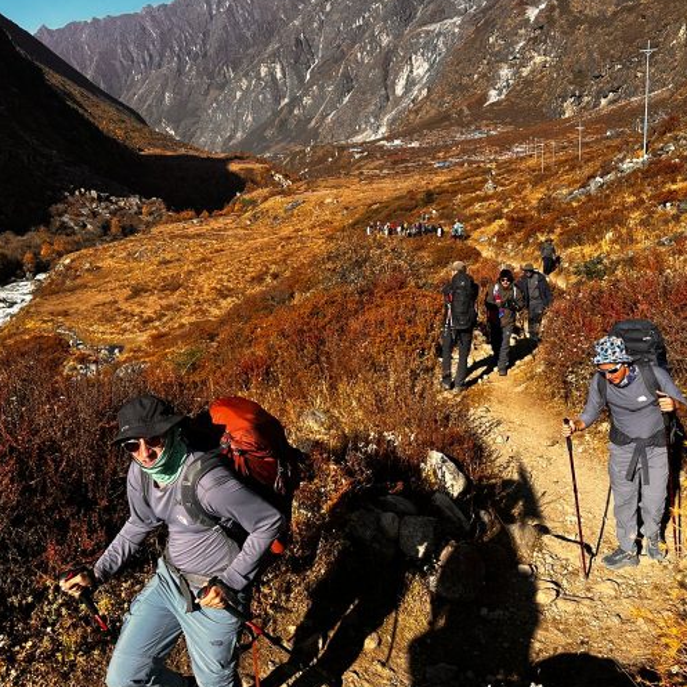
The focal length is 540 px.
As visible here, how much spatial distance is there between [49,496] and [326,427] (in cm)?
314

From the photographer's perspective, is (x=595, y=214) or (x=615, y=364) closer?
(x=615, y=364)

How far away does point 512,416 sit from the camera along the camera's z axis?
7.85 meters

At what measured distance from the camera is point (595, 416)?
463 cm

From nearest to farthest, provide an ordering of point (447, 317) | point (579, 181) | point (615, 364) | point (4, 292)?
point (615, 364) < point (447, 317) < point (579, 181) < point (4, 292)

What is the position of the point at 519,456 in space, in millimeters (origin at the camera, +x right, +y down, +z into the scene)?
(2208, 1422, 6697)

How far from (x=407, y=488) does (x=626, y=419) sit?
2.20 metres

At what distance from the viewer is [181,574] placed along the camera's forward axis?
297 centimetres

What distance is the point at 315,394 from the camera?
7701 millimetres

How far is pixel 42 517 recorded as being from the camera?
419cm

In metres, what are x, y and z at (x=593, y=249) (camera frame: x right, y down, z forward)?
(7.33, -2.76, 15.43)

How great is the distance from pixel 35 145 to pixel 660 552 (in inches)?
2781

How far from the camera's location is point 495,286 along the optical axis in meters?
9.05

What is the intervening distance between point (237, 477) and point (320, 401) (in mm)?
4593

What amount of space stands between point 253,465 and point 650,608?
133 inches

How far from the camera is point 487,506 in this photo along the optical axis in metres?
5.56

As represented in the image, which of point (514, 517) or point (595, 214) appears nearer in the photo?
point (514, 517)

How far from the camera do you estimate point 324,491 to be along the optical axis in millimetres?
5059

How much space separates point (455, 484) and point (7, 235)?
1985 inches

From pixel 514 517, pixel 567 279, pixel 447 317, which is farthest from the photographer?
pixel 567 279

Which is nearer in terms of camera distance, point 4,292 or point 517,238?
point 517,238

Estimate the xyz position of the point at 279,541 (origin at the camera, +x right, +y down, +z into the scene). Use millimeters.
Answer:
(-344, 1074, 2946)

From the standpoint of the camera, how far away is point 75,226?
171 ft
